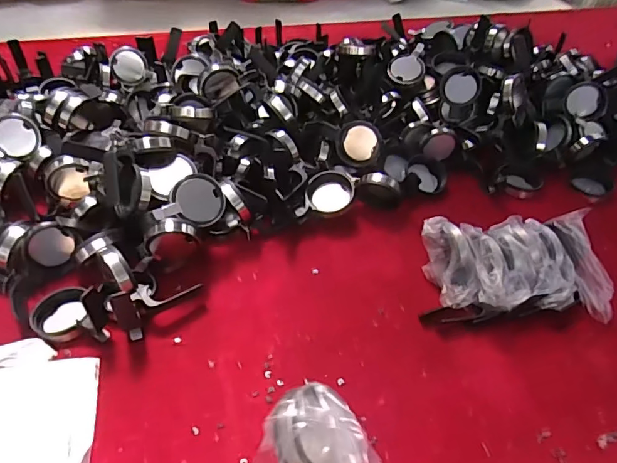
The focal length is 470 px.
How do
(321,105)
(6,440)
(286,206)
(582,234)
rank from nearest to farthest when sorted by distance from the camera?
(6,440) → (582,234) → (286,206) → (321,105)

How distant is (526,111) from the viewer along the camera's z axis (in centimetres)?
90.2

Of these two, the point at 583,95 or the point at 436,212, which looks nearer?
the point at 436,212

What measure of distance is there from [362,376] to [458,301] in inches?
5.99

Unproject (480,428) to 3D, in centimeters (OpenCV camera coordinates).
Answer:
(17.9, 20.6, 48.9)

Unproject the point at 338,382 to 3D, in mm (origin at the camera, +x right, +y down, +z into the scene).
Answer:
(34, 170, 528)

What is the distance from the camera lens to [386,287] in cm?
62.9

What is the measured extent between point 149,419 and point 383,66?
0.765 metres

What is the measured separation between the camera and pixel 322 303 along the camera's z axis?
61.2cm

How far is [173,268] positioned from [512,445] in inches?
18.51

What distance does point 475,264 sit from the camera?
0.585 m

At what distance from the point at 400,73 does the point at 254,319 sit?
1.956 feet

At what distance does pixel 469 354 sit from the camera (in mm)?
553

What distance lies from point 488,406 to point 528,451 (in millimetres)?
55

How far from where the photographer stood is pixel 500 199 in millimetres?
789

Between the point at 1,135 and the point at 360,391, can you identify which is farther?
the point at 1,135

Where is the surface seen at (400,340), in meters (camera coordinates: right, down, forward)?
(0.111, 0.132, 0.569)

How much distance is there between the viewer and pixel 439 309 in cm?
59.2

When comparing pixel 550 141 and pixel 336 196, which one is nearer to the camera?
pixel 336 196

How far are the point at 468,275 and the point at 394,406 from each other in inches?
7.56

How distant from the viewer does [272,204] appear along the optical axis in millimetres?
698

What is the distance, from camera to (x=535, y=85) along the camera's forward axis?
921 mm

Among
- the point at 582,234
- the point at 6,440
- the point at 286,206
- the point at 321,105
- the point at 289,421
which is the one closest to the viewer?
the point at 289,421
